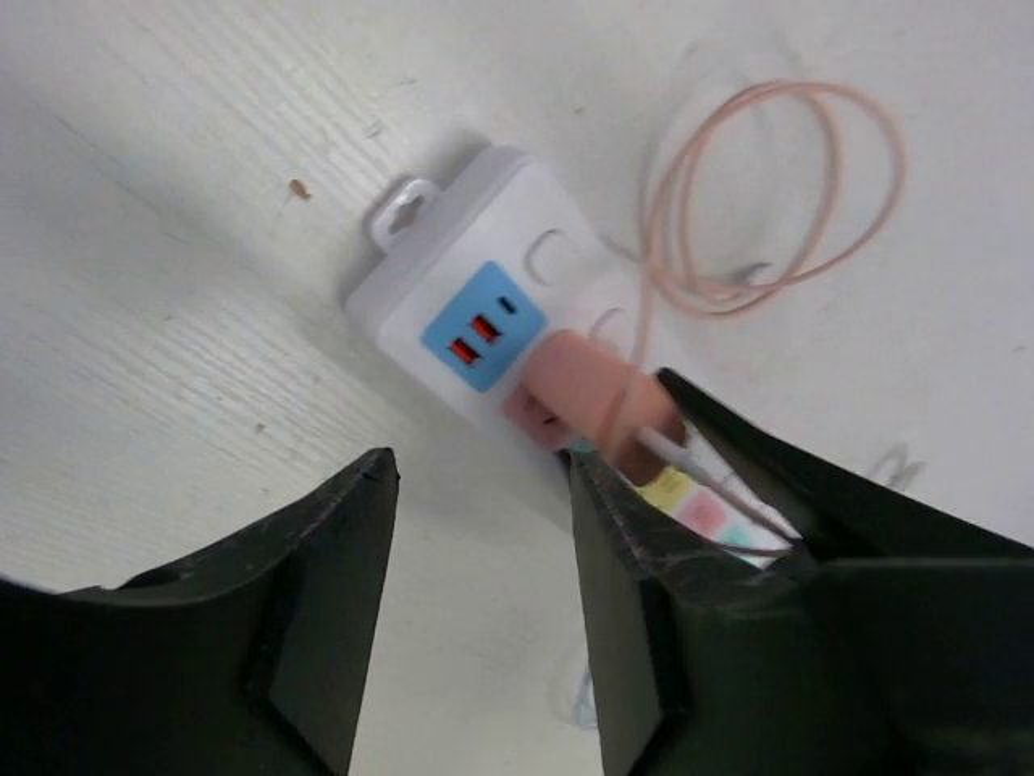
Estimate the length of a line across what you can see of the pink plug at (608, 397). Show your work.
Actual span ≈ 2.7 cm
Opposite edges: (579, 432), (634, 367)
Span in the image = sqrt((634 - 579)^2 + (432 - 367)^2) = 85 px
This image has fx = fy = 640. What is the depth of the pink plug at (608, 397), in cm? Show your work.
Depth = focal length * actual span / span in the image = 640 * 2.7 / 85 = 20.3 cm
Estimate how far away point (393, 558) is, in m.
0.268
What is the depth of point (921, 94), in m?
0.303
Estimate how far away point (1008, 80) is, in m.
0.330
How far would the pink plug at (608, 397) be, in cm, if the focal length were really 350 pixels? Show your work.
Depth = focal length * actual span / span in the image = 350 * 2.7 / 85 = 11.1 cm
